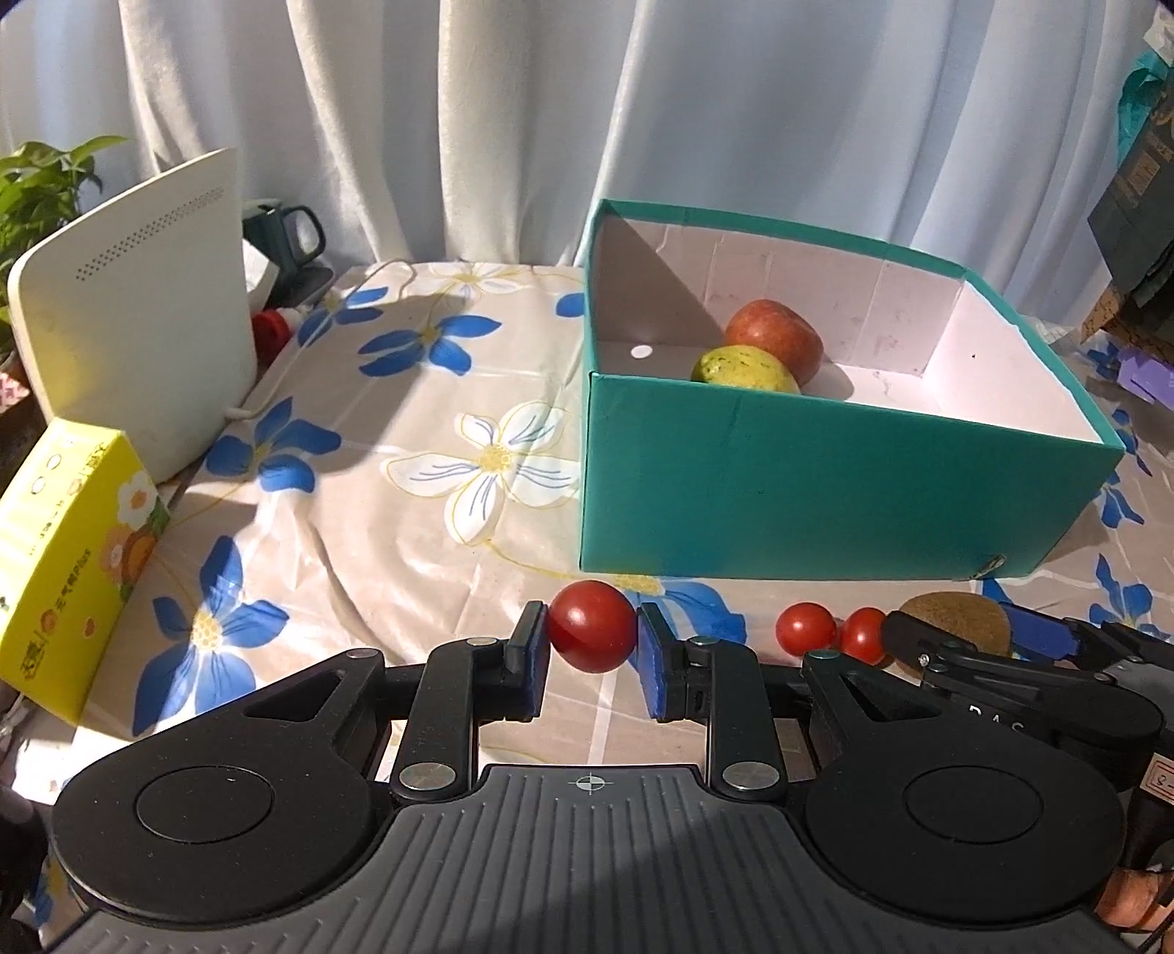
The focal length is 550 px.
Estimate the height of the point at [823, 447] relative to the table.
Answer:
Its height is 0.088 metres.
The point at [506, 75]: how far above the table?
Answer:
It's 0.181 metres up.
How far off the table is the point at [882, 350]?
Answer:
It's 0.018 metres up.
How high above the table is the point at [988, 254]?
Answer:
It's 0.081 metres up.
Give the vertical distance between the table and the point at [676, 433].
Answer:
Its height is 0.088 metres.
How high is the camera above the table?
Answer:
It's 0.210 metres up.
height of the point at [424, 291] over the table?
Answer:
Its height is 0.000 metres.
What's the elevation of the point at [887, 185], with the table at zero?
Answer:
It's 0.120 metres up.
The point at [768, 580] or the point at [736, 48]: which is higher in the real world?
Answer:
The point at [736, 48] is higher.
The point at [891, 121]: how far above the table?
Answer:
Its height is 0.188 metres.
